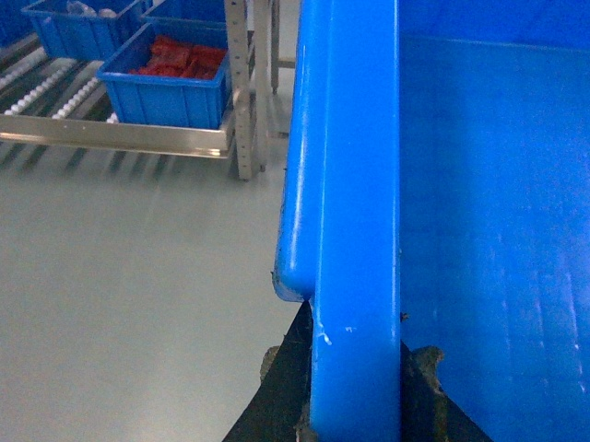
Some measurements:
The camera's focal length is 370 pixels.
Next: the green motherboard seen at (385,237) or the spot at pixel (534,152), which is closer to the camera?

No green motherboard visible

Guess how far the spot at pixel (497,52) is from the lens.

277 mm

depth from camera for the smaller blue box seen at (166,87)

1036 mm

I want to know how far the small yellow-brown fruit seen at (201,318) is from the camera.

No small yellow-brown fruit in view

